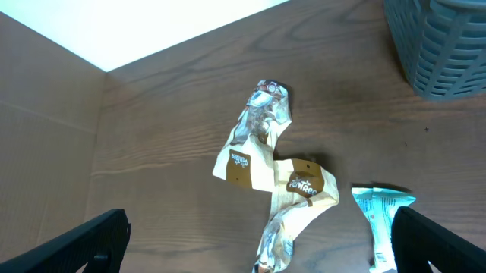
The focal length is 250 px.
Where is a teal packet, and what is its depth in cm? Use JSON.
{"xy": [380, 201], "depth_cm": 35.5}
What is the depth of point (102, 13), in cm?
59.9
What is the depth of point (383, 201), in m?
0.354
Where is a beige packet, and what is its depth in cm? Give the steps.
Position in the image: (244, 167)
Edge pixels: (241, 185), (275, 82)
Size in the image = √((275 − 241)² + (185 − 82)²) = 108 px
Physical size ≈ 21.8 cm
Depth = focal length × physical size / size in the image = 250 × 21.8 / 108 = 50.5 cm
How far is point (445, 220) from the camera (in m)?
0.351
